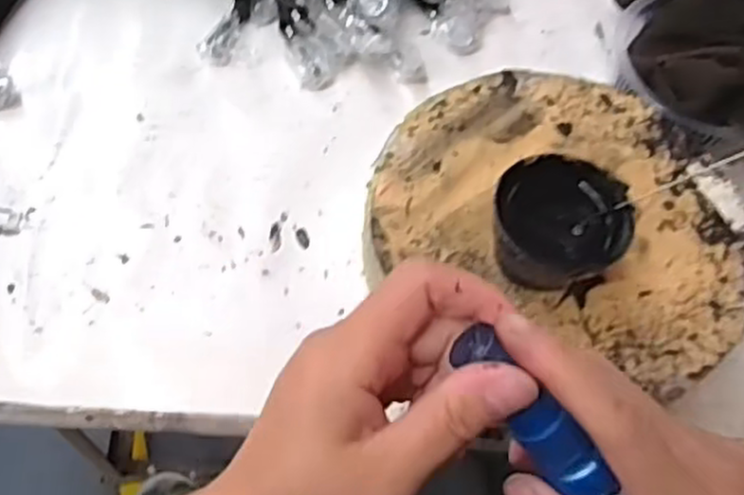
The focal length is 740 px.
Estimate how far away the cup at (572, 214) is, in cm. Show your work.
Opposite edges: (493, 222), (635, 222)
Real size ≈ 7.0 cm
Size in pixels = 635 - 493 = 142 px
Distance from the camera = focal length · real size / size in pixels = 740 · 7.0 / 142 = 36.5 cm
